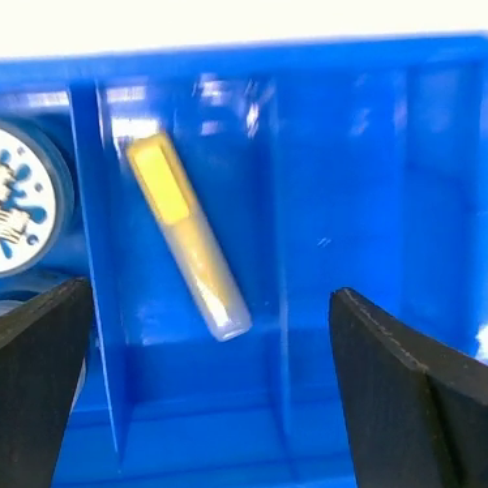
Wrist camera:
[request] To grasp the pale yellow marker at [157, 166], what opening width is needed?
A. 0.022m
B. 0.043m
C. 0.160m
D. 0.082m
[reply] A. 0.022m
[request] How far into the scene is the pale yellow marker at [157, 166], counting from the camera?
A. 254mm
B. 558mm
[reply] A. 254mm
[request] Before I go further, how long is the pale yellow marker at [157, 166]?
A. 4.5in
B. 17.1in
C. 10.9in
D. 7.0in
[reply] A. 4.5in
